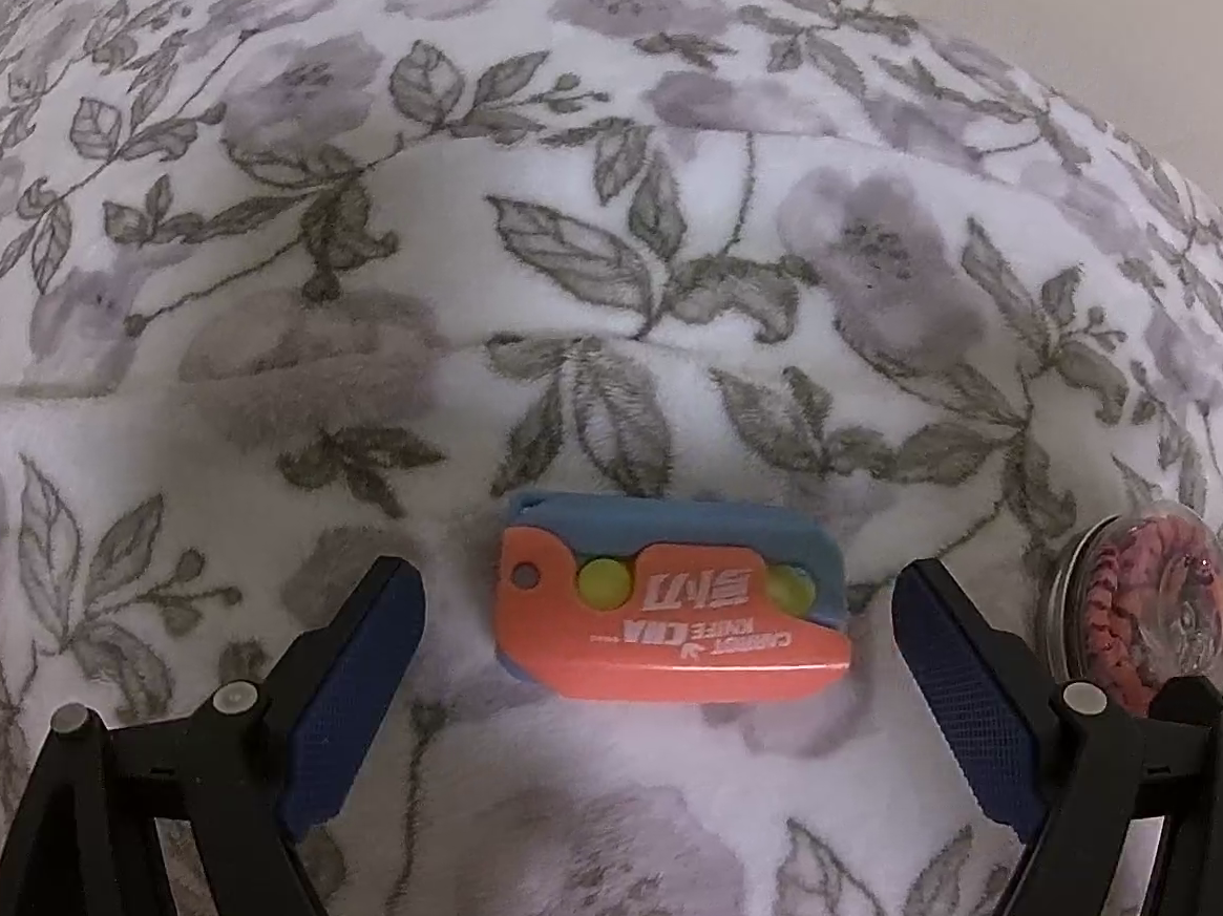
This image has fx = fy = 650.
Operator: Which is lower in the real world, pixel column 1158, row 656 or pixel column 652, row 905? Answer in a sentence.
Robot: The one that's lower is pixel column 652, row 905.
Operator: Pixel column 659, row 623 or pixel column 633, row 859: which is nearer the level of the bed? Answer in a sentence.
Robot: The one that's lower is pixel column 633, row 859.
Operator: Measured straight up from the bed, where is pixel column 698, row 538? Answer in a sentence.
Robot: Relative to the bed, the height of pixel column 698, row 538 is 0.022 metres.
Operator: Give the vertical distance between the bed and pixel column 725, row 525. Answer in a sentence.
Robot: Relative to the bed, the height of pixel column 725, row 525 is 0.022 metres.
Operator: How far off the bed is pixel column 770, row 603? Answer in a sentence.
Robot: Relative to the bed, the height of pixel column 770, row 603 is 0.024 metres.
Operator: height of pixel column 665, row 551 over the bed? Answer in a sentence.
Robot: Relative to the bed, the height of pixel column 665, row 551 is 0.023 metres.
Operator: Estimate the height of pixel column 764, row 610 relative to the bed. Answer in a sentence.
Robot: Relative to the bed, the height of pixel column 764, row 610 is 0.024 metres.
